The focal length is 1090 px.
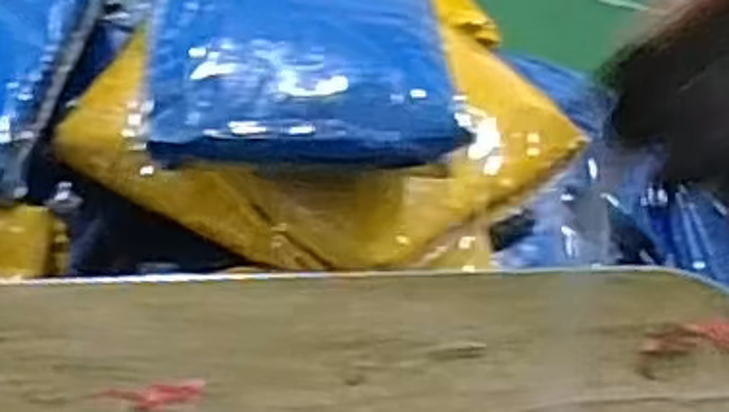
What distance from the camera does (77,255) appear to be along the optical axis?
0.96m

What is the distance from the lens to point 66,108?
3.089ft

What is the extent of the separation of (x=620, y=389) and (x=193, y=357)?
270 millimetres

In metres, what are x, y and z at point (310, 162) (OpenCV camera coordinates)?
(-0.040, -0.031, 0.805)

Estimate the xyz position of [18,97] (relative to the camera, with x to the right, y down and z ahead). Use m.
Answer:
(-0.284, -0.090, 0.881)

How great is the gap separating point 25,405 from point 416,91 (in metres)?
0.38

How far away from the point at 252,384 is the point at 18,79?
388 mm

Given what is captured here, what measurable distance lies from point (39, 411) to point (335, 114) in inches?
12.39

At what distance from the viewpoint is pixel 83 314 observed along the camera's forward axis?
680 mm

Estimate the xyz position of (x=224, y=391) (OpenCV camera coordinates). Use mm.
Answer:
(-85, 112, 645)

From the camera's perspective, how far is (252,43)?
0.84m

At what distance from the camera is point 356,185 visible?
83.9cm

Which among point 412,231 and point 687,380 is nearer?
point 687,380

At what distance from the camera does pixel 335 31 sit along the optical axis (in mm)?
855

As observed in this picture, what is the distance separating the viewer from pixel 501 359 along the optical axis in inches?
28.06

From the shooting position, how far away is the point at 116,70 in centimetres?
100.8

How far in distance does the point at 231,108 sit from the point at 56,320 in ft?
0.69

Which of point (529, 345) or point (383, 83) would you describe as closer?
point (529, 345)

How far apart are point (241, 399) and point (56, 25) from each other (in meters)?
0.46

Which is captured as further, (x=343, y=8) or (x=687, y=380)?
(x=343, y=8)

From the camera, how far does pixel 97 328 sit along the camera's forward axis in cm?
67.3
